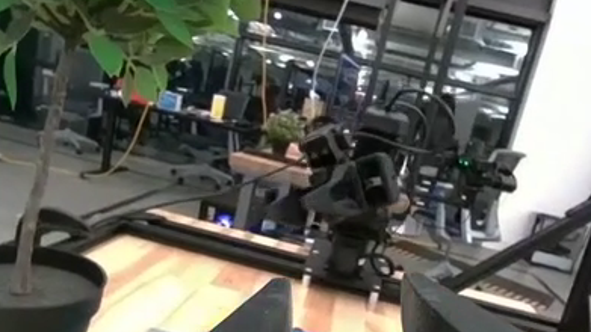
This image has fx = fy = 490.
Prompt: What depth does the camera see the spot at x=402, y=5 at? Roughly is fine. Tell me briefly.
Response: 3.8m, roughly.

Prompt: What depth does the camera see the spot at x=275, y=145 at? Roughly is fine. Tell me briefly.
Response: 2.4m, roughly.

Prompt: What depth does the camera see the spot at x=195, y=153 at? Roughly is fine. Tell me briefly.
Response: 4.3m, roughly.

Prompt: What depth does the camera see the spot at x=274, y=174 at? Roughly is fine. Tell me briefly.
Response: 2.1m, roughly.

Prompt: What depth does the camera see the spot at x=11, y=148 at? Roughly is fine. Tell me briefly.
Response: 4.2m, roughly.

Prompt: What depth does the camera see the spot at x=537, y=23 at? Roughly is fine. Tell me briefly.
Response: 4.0m, roughly.

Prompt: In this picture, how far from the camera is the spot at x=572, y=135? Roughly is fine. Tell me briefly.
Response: It's 3.8m away.

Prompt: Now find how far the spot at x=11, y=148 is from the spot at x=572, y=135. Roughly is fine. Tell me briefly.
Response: Straight line: 4.6m.

